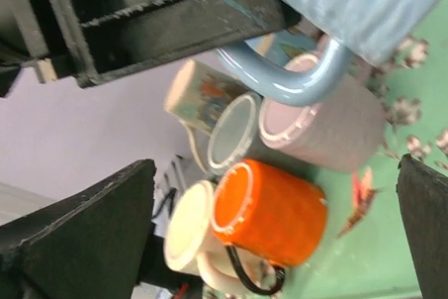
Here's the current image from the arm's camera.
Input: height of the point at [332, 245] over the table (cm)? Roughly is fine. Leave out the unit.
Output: 0
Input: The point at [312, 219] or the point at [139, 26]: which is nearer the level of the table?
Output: point at [312, 219]
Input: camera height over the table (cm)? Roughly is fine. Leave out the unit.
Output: 28
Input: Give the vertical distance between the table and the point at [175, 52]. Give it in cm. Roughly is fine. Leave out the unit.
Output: 24
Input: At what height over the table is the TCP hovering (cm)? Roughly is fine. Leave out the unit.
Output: 20
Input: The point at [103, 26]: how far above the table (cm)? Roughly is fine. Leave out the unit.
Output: 27
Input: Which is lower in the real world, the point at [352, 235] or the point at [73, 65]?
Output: point at [352, 235]
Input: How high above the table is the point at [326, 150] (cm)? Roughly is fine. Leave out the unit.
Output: 5
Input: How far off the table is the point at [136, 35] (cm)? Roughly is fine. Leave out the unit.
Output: 25
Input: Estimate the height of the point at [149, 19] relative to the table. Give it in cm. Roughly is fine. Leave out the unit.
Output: 25
